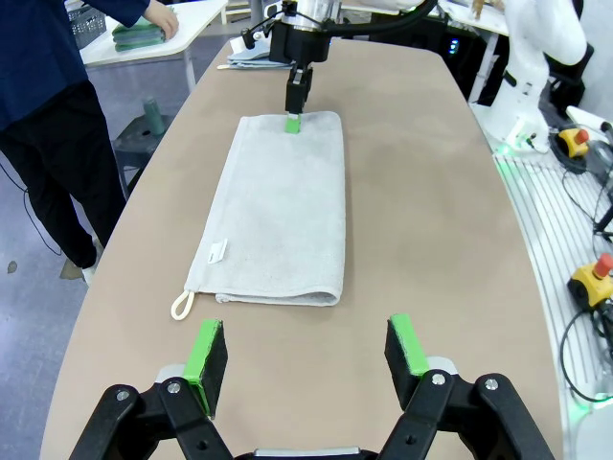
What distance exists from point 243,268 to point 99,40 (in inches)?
46.33

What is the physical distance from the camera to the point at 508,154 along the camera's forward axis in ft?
2.57

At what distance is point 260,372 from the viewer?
34.0 centimetres

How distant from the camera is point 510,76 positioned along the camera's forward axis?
0.70 meters

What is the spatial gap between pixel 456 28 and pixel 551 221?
218.4cm

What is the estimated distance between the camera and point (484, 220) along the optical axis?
18.57 inches

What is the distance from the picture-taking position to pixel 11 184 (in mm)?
1759

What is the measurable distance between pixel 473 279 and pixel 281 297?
245 mm

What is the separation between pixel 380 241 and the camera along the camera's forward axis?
0.45 meters

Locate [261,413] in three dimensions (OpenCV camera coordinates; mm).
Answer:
(-44, 175, 314)

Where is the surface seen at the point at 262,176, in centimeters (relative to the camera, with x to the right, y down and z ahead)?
(-6.2, -9.0, 51.0)

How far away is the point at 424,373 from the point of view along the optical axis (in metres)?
0.10

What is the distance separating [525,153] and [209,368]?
3.136 feet

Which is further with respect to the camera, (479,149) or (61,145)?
(61,145)

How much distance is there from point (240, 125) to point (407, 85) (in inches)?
15.28

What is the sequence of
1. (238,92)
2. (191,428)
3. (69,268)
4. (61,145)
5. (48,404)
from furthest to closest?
(69,268) → (48,404) → (61,145) → (238,92) → (191,428)

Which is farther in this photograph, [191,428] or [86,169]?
[86,169]

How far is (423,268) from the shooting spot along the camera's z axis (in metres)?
0.42

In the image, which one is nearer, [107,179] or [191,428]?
[191,428]

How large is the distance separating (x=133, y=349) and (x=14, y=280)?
164.6 centimetres

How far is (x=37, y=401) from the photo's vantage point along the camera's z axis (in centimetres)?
102.0

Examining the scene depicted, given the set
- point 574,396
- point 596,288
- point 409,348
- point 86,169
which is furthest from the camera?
point 86,169

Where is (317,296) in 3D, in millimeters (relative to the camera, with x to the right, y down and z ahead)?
(15, 68, 396)
